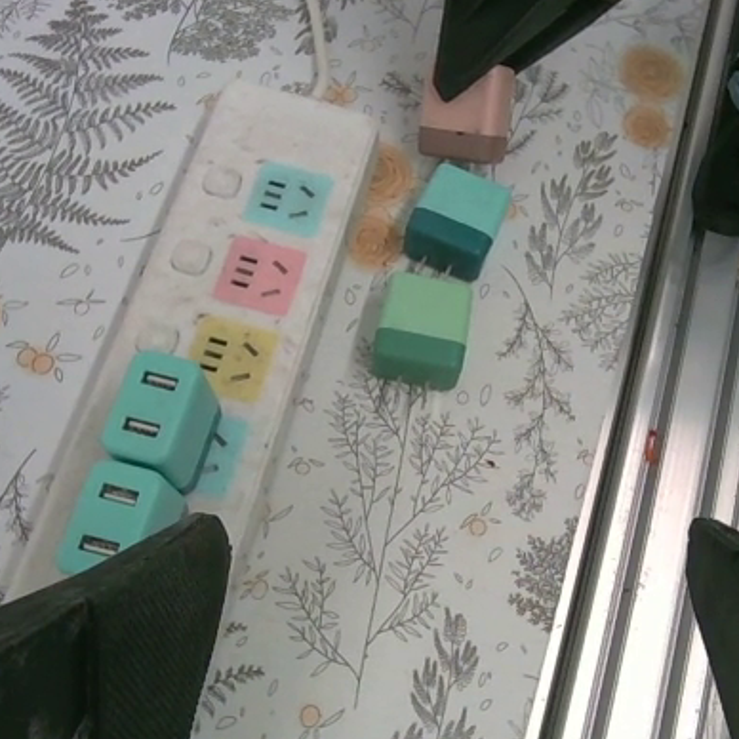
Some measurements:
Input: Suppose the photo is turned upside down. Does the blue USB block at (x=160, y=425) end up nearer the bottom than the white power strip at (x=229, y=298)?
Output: No
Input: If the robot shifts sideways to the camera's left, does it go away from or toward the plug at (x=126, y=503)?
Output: Toward
